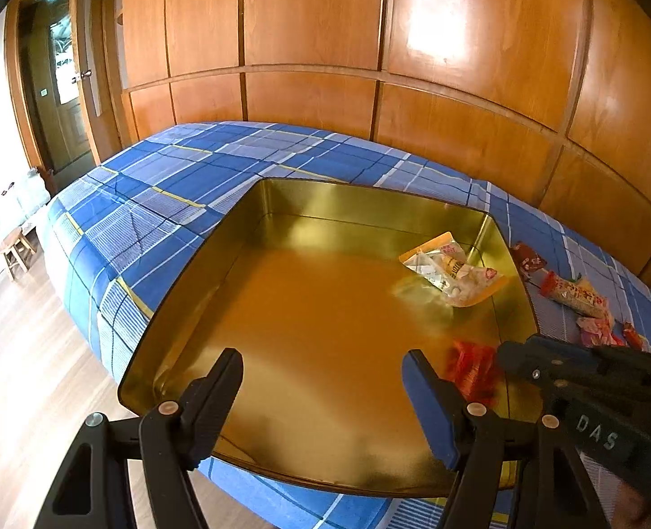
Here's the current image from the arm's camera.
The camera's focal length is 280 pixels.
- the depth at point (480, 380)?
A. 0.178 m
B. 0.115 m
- A
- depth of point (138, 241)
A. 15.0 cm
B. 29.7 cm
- B
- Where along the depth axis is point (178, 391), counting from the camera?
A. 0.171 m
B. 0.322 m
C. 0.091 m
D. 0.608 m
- A
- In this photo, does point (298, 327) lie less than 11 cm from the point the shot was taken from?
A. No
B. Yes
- A
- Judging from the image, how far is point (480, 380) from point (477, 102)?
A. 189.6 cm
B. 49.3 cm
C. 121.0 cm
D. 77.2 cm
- B
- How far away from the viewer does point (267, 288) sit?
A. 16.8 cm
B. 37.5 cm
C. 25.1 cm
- C
